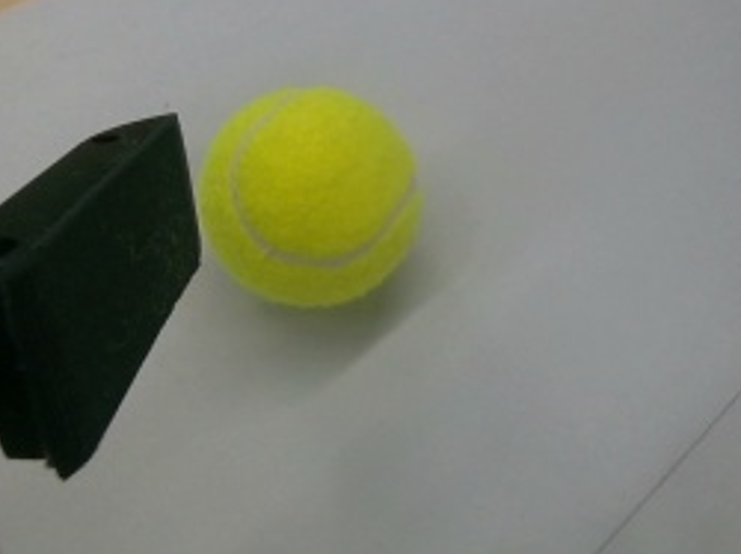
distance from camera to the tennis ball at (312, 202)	16.7 centimetres
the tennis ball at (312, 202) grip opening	6.1 centimetres
